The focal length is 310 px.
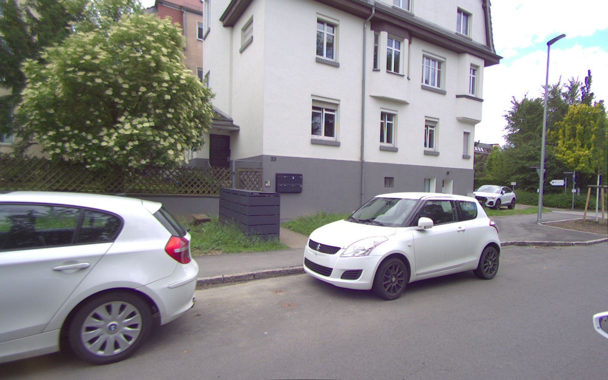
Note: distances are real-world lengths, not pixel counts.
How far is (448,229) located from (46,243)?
6127mm

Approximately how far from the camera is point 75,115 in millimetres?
9007

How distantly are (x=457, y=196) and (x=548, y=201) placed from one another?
15.7 m

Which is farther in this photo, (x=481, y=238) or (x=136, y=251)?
(x=481, y=238)

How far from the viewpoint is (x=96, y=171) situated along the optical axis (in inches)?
344

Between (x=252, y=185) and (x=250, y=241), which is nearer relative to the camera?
(x=250, y=241)

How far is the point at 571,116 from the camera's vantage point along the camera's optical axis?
93.8 feet

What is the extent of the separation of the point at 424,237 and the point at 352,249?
113cm

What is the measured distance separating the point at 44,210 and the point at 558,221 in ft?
70.7

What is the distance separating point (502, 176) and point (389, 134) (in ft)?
84.3

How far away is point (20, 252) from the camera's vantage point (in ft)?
10.3

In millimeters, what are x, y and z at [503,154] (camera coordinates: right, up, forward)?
(22075, 4076, 34938)

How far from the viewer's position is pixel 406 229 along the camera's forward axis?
15.5 feet

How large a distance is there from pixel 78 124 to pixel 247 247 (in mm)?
6075

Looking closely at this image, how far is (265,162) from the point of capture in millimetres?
12217

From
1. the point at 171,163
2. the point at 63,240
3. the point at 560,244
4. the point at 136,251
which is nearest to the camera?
the point at 63,240

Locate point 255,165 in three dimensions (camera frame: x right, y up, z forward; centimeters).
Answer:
(-204, 105, 1255)

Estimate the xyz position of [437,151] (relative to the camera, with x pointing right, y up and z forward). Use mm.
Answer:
(7372, 2213, 17548)

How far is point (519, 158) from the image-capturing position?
31.5 metres

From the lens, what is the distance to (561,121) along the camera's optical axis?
29370 mm

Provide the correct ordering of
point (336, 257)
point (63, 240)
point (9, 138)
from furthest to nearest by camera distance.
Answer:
point (9, 138) > point (336, 257) > point (63, 240)

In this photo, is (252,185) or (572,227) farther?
(572,227)

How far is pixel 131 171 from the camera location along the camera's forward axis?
28.0 feet
